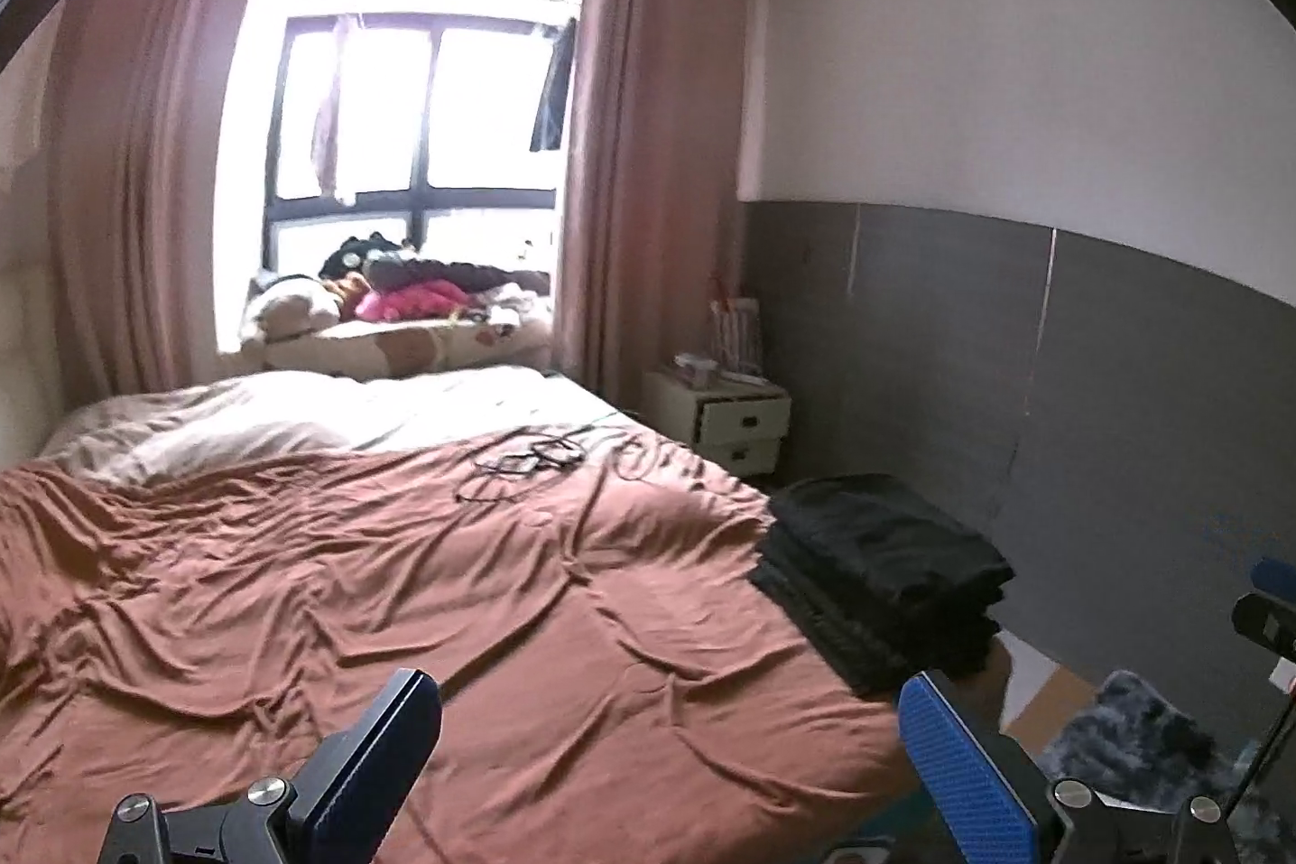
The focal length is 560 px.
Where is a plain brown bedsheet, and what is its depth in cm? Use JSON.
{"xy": [647, 741], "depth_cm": 51.1}
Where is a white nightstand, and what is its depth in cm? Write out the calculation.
Pixel: (737, 423)
Endpoints: (642, 415), (783, 435)
Apparent size = √((783 − 642)² + (435 − 415)²) = 142 px
Actual size ≈ 51.8 cm
Depth = focal length × actual size ÷ apparent size = 560 × 51.8 ÷ 142 = 204.3 cm
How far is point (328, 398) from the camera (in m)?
1.19
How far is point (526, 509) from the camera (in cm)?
91.0
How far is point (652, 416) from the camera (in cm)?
197.7
